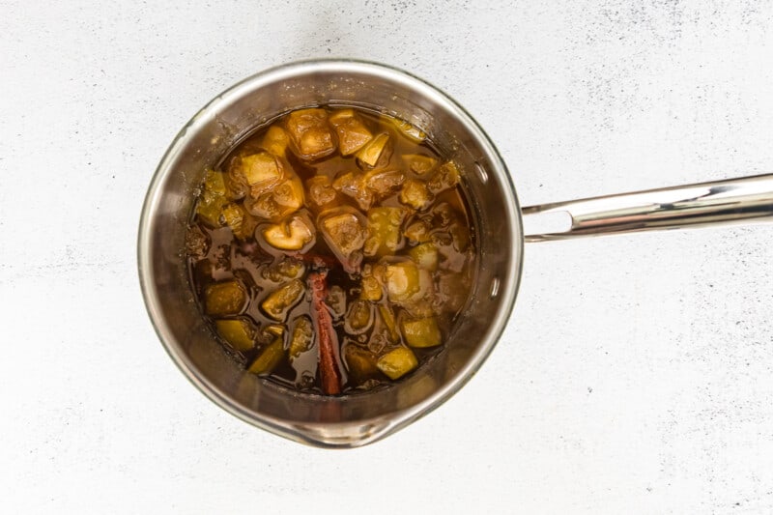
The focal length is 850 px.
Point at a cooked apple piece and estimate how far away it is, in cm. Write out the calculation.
Position in the image: (344, 236)
Edge pixels: (334, 209), (357, 271)
Span in the image = sqrt((357 - 334)^2 + (271 - 209)^2) = 66 px
Actual span ≈ 2.8 cm
Depth = focal length * actual span / span in the image = 850 * 2.8 / 66 = 36.1 cm
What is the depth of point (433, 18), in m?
0.42
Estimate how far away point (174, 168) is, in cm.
34.2
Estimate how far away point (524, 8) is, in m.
0.43
